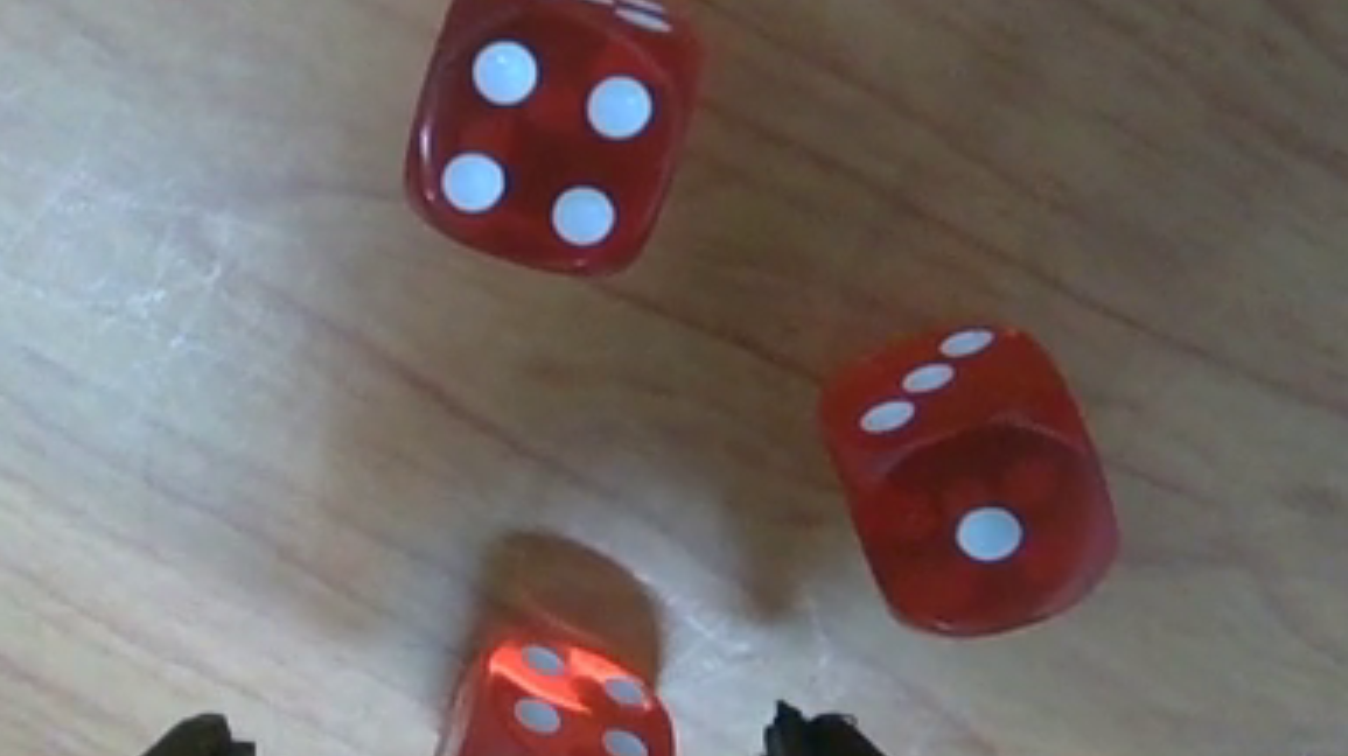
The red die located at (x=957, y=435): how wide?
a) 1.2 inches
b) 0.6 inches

b

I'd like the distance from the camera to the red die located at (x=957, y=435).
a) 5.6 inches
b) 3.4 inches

b

